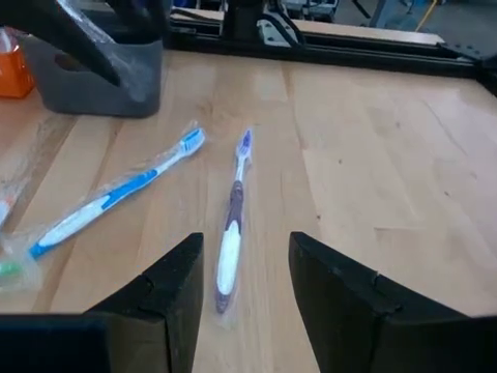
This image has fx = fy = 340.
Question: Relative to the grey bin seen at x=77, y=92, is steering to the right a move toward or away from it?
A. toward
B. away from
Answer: B. away from

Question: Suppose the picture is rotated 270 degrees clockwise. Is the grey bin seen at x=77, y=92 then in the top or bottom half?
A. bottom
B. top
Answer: A. bottom

